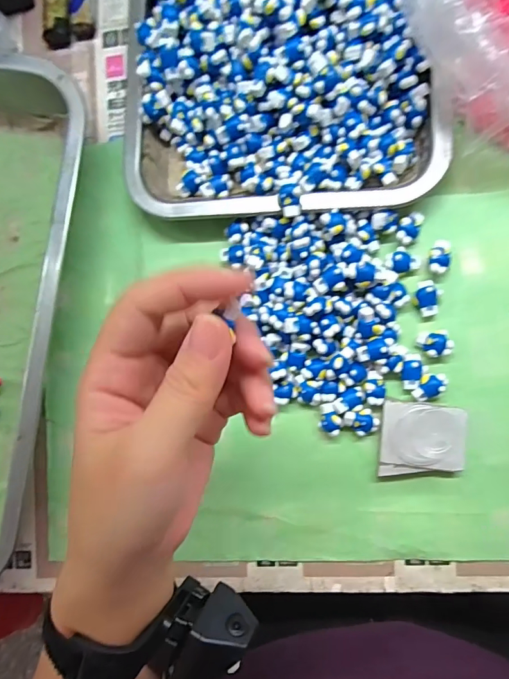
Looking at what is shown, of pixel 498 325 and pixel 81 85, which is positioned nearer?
pixel 498 325

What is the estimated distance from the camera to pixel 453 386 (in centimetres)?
27.3

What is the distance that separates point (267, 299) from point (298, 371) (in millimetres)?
51

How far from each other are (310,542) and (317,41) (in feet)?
1.037

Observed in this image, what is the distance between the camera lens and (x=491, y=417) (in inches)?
10.48

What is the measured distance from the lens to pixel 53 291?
0.287 m

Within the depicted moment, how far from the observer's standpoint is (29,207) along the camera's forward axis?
1.147 ft

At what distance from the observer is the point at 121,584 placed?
0.167 m

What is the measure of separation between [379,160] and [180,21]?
0.156 metres

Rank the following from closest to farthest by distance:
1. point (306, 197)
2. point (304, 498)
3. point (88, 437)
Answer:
point (88, 437)
point (304, 498)
point (306, 197)

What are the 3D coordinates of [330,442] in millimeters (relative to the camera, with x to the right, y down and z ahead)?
(51, 70, 275)

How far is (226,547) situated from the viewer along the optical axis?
0.891ft

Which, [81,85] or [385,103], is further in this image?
[81,85]

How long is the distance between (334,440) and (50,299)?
0.671 ft

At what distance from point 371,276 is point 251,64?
156 millimetres

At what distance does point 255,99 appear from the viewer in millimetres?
307

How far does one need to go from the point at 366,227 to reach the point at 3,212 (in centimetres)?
26.9

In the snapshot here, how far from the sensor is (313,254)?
0.916ft

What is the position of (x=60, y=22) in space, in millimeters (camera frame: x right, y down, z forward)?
(-140, -225, 359)

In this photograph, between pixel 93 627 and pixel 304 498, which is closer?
pixel 93 627

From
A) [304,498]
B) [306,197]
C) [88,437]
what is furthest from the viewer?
[306,197]

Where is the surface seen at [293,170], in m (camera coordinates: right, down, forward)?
(0.026, -0.105, 0.300)

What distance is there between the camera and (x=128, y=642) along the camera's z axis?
0.616 ft
